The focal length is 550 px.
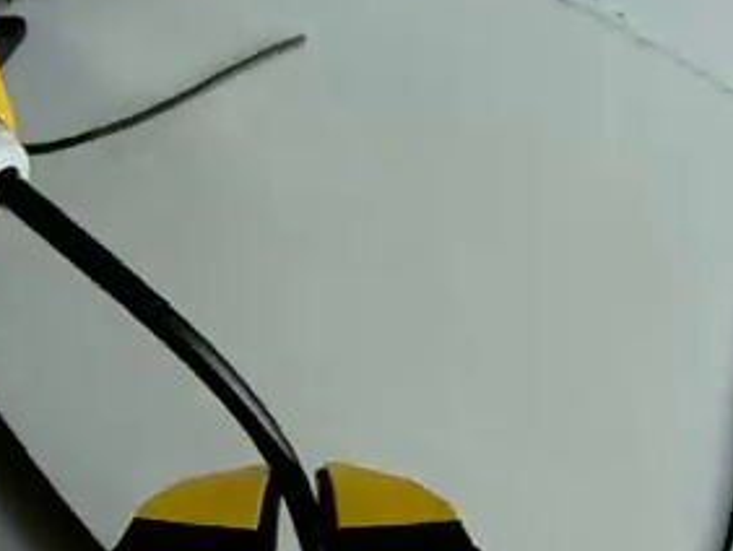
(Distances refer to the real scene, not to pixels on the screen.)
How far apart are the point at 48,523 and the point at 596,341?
0.293 m

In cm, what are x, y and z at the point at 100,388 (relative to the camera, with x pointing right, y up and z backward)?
(-12.8, -5.9, -24.5)

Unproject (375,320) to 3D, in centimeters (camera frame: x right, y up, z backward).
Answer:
(0.5, -2.3, -27.9)

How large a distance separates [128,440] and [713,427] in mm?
303

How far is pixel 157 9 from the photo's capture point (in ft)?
1.401

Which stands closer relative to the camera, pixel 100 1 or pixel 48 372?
pixel 48 372

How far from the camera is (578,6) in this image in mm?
475

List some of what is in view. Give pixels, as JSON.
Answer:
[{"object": "cable", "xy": [167, 326]}]

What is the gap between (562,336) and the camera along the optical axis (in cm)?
28.1

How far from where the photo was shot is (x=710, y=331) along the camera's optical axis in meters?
0.287

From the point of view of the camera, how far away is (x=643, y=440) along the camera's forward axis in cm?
25.2

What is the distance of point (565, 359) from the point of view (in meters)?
0.274

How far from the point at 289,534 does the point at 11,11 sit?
53.8cm

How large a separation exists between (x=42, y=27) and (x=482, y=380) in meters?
0.473

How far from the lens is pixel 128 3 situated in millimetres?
431

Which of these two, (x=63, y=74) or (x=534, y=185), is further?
(x=63, y=74)

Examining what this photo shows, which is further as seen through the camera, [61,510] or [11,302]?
[11,302]

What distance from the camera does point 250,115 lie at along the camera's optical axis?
0.354 metres
